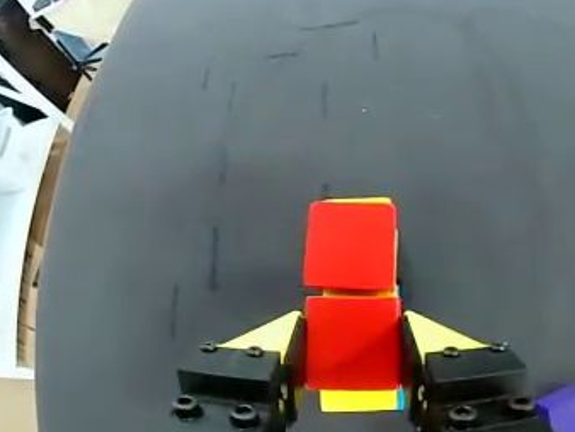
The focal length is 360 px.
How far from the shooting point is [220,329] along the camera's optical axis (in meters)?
0.245

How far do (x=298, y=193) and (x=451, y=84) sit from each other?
6.03 inches

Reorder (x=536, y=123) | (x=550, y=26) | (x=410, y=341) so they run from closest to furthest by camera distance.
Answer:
1. (x=410, y=341)
2. (x=536, y=123)
3. (x=550, y=26)

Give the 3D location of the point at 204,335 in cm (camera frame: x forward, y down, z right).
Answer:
(24.7, 8.7, -6.2)

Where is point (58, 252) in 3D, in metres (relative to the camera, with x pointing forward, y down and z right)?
(0.312, 0.042, -0.236)

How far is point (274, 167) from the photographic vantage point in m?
0.273

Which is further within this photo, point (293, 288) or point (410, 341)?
point (293, 288)

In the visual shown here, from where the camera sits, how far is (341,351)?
0.343ft

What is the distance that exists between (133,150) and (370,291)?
29.0cm

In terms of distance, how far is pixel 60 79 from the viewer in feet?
4.991

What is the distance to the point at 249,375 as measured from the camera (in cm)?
7.9

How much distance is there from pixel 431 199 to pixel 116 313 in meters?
0.266

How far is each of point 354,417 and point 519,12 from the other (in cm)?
38.8

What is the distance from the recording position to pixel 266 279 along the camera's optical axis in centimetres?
24.8

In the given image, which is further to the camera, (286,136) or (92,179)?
(92,179)

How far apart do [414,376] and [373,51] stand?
10.91 inches

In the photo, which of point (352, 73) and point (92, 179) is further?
point (92, 179)

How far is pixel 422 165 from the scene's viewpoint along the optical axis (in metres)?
0.242

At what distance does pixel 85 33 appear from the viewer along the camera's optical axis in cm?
98.1

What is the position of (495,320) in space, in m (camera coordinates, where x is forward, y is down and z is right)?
(0.196, 0.071, 0.130)

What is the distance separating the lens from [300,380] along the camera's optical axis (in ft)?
0.323

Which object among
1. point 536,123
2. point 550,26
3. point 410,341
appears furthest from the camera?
point 550,26

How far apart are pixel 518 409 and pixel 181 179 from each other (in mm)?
283
